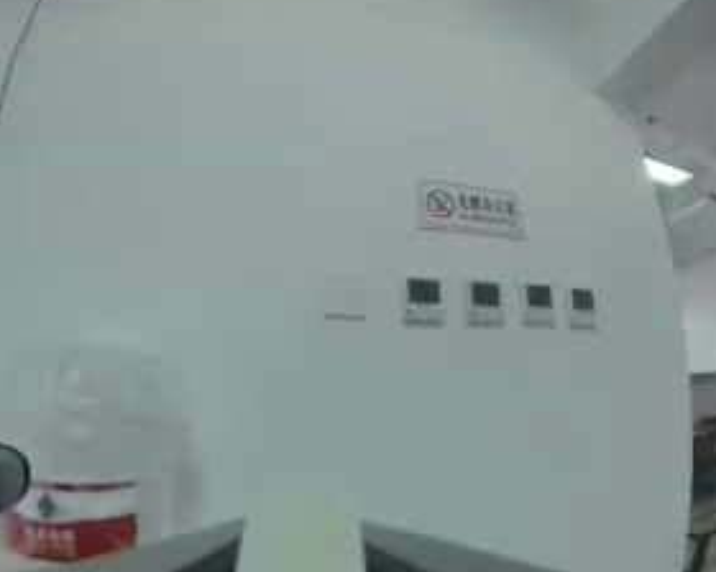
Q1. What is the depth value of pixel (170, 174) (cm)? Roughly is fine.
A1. 71

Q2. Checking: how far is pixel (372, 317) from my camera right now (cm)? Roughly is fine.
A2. 72

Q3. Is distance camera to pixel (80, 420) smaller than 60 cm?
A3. yes

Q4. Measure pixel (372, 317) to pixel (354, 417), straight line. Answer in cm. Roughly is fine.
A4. 19

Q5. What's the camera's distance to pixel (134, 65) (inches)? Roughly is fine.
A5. 31

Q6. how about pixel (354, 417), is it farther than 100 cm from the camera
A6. no

